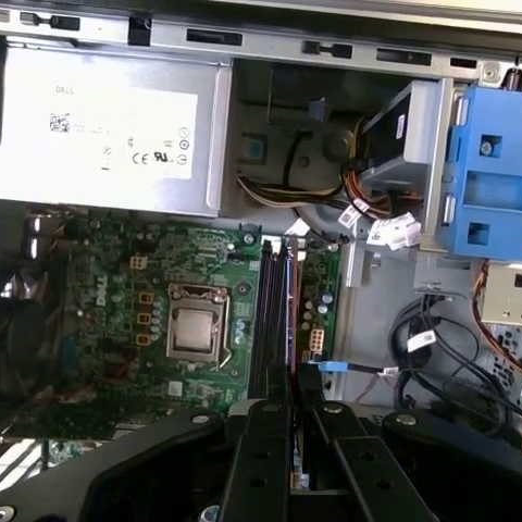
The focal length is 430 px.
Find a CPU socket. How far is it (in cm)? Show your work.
Location: (199, 309)
Edge pixels: (196, 361), (199, 286)
Span in pixels = √((199 − 196)² + (361 − 286)²) = 75 px
Actual span ≈ 6.5 cm
Depth = focal length × actual span / span in pixels = 430 × 6.5 / 75 = 37.3 cm
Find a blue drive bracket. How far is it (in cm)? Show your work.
Location: (494, 169)
Edge pixels: (483, 257), (504, 90)
Span in pixels = √((504 − 483)² + (257 − 90)²) = 168 px
Actual span ≈ 8.1 cm
Depth = focal length × actual span / span in pixels = 430 × 8.1 / 168 = 20.7 cm
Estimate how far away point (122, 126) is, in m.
0.220
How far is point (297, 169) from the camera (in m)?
0.371
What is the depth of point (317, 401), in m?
0.131
